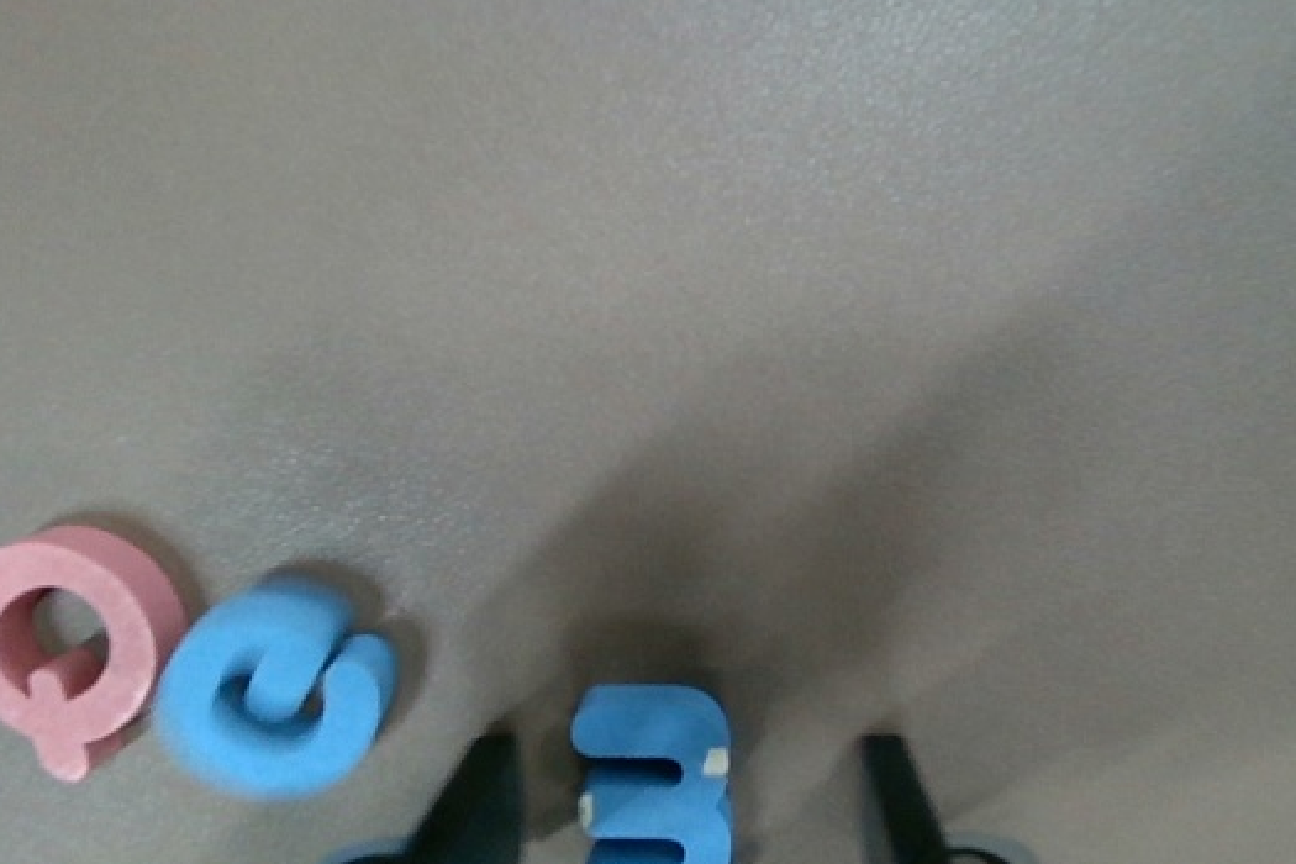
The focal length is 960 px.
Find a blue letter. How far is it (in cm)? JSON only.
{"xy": [657, 798], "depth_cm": 14.8}
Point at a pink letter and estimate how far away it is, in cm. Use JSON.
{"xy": [53, 640], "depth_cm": 15.1}
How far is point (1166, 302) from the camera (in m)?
0.14
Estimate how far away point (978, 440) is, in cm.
14.3
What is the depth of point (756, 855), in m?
0.16
